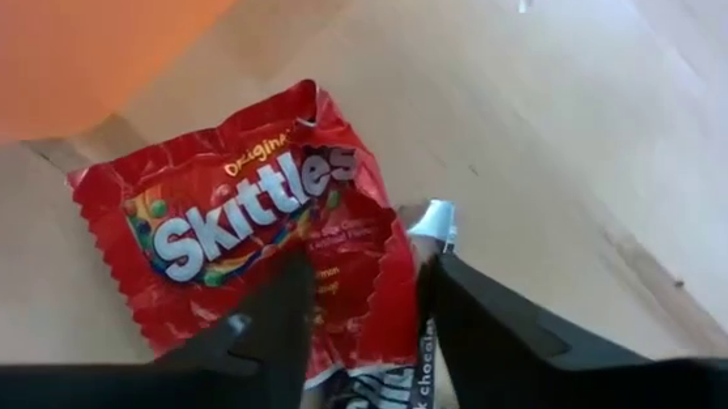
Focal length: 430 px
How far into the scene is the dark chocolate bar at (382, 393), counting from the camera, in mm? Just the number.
103
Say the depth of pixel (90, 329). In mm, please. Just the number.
107
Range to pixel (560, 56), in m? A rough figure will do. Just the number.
0.12
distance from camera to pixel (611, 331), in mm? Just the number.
124
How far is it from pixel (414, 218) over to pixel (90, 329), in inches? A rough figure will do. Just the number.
4
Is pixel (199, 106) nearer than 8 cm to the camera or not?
No.
